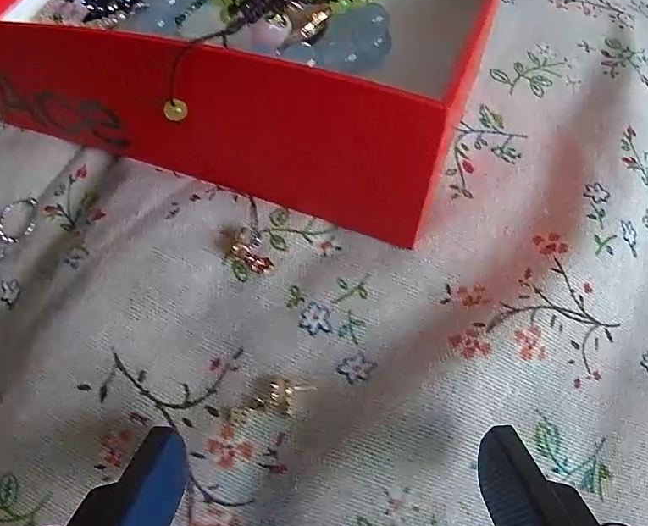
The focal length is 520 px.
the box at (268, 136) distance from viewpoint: 13.6 centimeters
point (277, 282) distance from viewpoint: 15.0 centimeters
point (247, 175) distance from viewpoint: 15.5 centimeters
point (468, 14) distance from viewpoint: 14.8 centimeters
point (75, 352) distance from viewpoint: 13.1 centimeters
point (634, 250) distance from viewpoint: 15.8 centimeters
